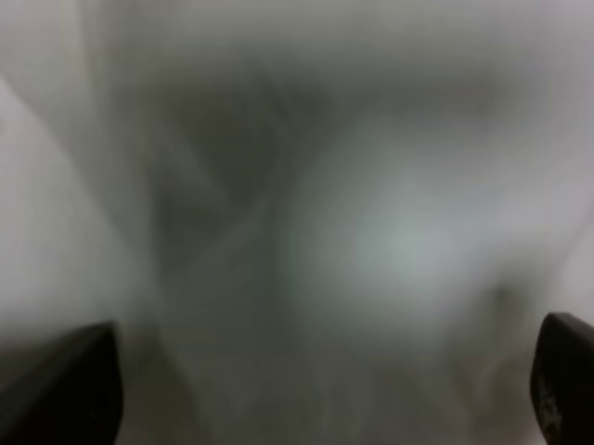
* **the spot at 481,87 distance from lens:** 119 millimetres.
